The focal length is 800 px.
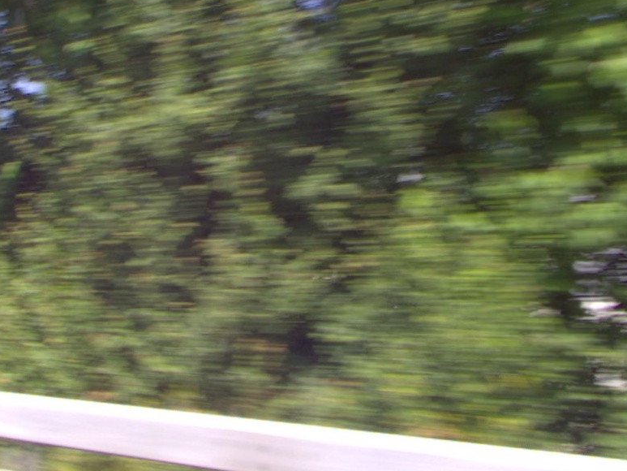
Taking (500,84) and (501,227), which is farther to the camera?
(500,84)

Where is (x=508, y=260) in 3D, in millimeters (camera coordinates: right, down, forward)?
(1294, 165, 5772)

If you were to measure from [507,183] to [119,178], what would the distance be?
3.32 metres

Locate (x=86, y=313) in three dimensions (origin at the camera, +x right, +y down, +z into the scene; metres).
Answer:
(-1.74, 0.57, 5.93)

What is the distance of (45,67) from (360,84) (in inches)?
105

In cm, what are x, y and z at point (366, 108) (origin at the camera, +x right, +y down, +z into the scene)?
(32, -80, 540)

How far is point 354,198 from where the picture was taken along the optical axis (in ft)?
19.4

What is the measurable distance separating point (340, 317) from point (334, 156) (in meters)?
1.25

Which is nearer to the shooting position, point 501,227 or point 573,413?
point 501,227

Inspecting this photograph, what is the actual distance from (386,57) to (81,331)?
118 inches

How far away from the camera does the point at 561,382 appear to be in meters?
5.72

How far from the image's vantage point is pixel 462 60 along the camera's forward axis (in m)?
5.97

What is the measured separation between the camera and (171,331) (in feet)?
18.6

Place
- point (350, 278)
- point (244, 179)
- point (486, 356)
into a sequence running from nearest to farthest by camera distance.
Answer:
point (486, 356), point (244, 179), point (350, 278)

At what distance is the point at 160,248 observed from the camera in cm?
631

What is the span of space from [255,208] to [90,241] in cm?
152

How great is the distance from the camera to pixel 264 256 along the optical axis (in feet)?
18.2

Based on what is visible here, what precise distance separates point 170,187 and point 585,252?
288 cm

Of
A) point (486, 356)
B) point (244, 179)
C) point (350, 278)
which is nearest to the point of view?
point (486, 356)

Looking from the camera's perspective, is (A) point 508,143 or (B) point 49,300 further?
(B) point 49,300

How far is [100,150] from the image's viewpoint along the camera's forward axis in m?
6.28

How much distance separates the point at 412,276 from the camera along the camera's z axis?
652 cm

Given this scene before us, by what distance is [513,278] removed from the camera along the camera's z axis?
5.67 m
